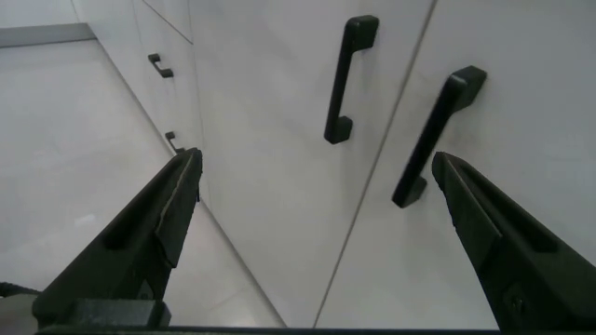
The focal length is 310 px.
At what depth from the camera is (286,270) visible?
19.65 inches

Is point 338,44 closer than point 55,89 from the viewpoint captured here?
Yes

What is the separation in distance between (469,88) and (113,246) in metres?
0.18

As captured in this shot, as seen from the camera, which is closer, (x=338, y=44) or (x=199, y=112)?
(x=338, y=44)

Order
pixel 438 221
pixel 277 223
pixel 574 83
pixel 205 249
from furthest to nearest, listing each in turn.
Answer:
1. pixel 205 249
2. pixel 277 223
3. pixel 438 221
4. pixel 574 83

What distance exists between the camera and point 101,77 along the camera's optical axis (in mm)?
1467

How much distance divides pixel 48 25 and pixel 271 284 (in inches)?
68.06

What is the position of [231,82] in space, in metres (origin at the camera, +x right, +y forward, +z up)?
(-0.094, 0.439, 0.119)

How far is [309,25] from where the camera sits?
272 millimetres

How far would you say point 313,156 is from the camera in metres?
0.33

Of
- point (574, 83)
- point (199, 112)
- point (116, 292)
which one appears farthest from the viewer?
point (199, 112)

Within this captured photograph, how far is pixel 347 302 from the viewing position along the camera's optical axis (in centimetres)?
37.3

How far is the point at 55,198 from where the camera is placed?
925mm

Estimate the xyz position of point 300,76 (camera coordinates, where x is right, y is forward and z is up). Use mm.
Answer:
(4, 306, 89)

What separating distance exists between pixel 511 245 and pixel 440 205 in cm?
15.2

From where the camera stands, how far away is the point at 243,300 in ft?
2.48

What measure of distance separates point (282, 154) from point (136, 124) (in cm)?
105.8

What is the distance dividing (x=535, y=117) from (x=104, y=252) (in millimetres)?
197

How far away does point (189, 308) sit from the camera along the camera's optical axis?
0.73 m

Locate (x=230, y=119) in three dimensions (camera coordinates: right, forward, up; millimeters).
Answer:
(-106, 487, 73)

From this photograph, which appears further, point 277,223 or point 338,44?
point 277,223

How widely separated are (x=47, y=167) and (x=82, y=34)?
0.94 m

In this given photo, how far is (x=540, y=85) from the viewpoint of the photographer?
6.00 inches
